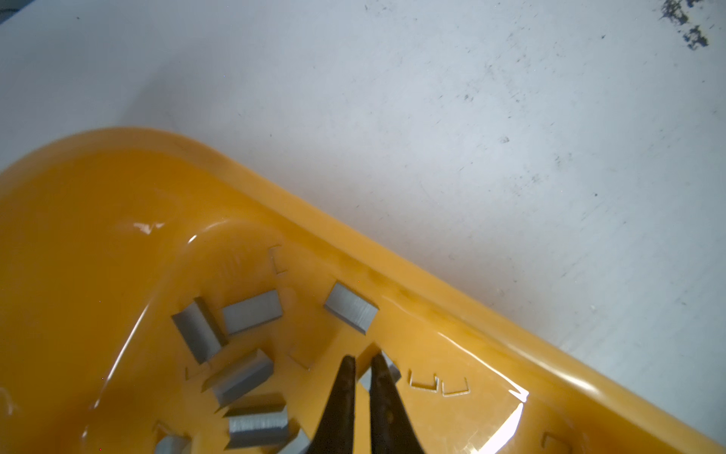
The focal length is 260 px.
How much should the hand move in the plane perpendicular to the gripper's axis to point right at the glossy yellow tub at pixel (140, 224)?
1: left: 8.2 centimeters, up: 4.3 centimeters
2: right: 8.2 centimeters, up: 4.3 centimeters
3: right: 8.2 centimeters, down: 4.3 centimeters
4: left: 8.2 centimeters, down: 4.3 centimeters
1
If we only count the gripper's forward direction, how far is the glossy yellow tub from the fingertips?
2.5 centimeters.
